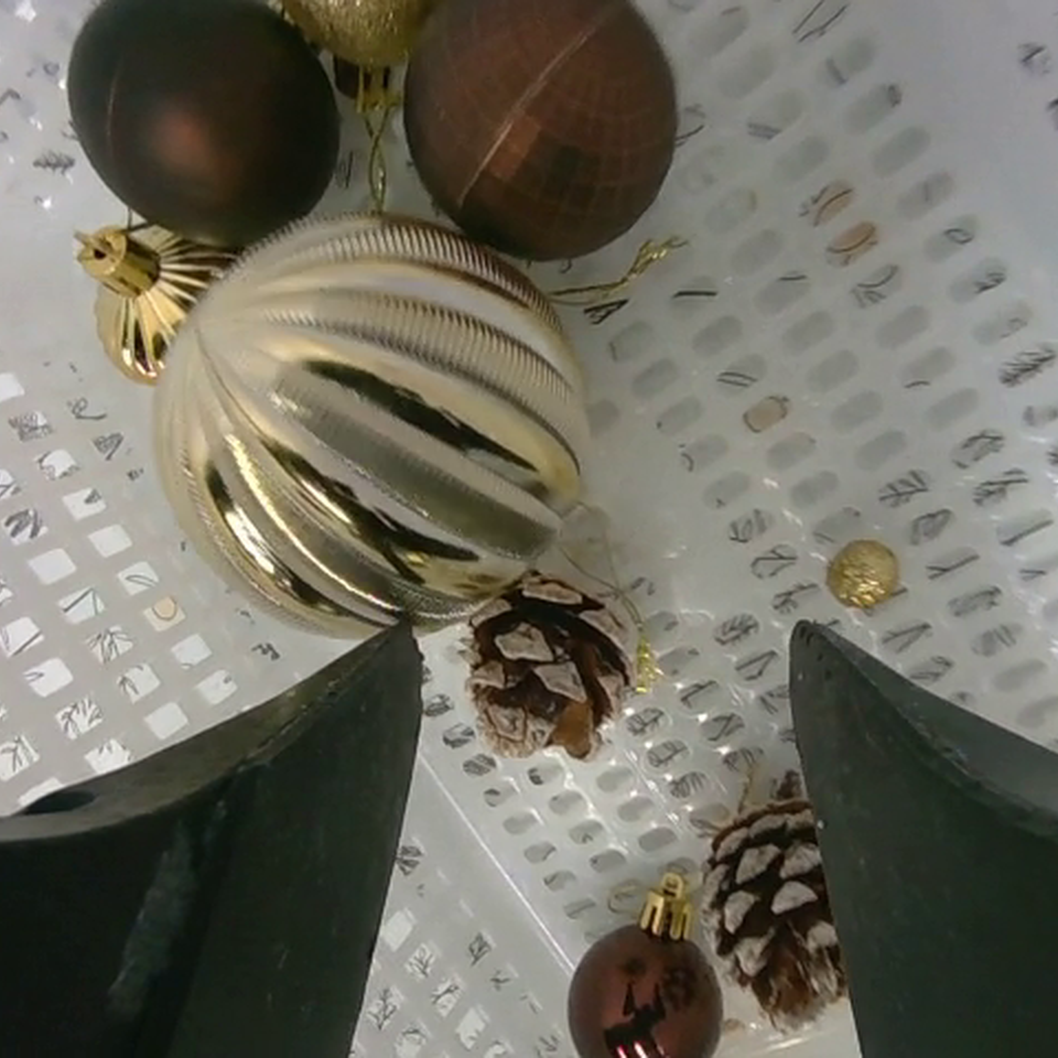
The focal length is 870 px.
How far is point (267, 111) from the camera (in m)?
0.156
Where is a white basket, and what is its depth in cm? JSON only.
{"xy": [977, 320], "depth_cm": 16.8}
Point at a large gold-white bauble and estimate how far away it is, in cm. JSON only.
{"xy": [373, 419], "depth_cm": 12.8}
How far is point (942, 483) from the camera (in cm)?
17.8
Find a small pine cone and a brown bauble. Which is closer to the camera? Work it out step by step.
Small pine cone: at (549, 660), depth ~ 17.4 cm
Brown bauble: at (541, 100), depth ~ 13.5 cm
Compare the depths: 13.5 < 17.4
Closer to the camera: brown bauble
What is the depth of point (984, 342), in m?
0.169
